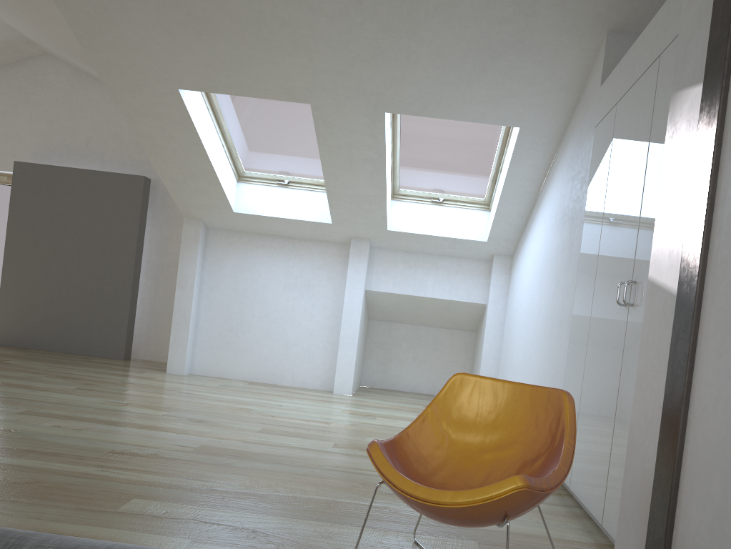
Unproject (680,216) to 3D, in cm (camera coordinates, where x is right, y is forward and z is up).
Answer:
(101, 199, 19)

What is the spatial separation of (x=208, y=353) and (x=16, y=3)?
3.66 meters

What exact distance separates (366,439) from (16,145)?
258 inches

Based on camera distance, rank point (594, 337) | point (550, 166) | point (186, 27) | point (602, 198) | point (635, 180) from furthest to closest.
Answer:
point (550, 166)
point (186, 27)
point (602, 198)
point (594, 337)
point (635, 180)

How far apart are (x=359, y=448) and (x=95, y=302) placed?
497cm

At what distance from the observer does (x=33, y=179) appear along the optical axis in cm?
810

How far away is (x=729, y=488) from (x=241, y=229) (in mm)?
6287

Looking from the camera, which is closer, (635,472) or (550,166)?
(635,472)

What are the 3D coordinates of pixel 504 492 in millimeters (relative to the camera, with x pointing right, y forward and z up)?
(418, 1838, -653)

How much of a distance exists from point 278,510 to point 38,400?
2792 millimetres

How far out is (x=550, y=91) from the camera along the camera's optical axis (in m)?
4.56

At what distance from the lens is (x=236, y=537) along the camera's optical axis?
2.40 meters

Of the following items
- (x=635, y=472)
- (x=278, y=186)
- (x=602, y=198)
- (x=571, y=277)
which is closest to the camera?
(x=635, y=472)

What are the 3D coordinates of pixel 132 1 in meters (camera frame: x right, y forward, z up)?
(-1.53, 4.48, 1.80)

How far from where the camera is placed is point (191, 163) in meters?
6.16

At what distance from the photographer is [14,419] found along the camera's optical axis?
4.05 m

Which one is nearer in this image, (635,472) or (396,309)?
(635,472)

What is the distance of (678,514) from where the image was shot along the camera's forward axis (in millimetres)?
1684

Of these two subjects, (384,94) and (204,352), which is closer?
(384,94)

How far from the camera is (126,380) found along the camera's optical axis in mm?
6191

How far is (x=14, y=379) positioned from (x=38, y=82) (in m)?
4.58

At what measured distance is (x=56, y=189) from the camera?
26.5 feet

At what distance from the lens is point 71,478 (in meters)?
2.95
